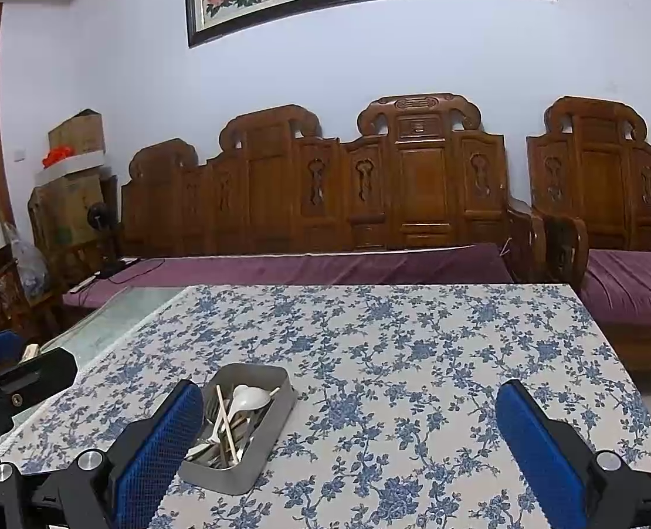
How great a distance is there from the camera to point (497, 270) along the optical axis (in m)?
1.15

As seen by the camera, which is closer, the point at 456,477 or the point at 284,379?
the point at 456,477

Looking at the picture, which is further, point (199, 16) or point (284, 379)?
point (199, 16)

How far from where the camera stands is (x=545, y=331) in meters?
0.59

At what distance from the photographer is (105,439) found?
18.29 inches

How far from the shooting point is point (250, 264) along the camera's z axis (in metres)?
1.54

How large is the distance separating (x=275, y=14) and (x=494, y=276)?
1525 mm

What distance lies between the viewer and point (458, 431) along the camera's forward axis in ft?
1.38

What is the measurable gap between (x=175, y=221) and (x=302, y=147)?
821mm

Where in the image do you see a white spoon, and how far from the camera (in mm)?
[246, 397], 505 mm

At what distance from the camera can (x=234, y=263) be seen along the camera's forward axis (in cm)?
160.8

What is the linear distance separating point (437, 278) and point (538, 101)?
0.91 metres

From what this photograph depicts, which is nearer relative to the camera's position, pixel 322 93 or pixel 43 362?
pixel 43 362

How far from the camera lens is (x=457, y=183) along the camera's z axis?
1.39m

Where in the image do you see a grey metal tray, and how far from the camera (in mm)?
(281, 417), 479 mm

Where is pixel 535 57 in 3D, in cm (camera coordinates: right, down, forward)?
(87.0, -90.6, 116.5)

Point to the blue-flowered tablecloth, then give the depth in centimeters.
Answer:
(410, 358), 59.6 centimeters

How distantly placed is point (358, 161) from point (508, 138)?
0.66 m

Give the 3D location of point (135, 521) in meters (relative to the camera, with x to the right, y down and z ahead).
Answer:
(-0.049, 0.062, 0.063)

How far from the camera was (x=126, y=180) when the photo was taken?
6.646 feet
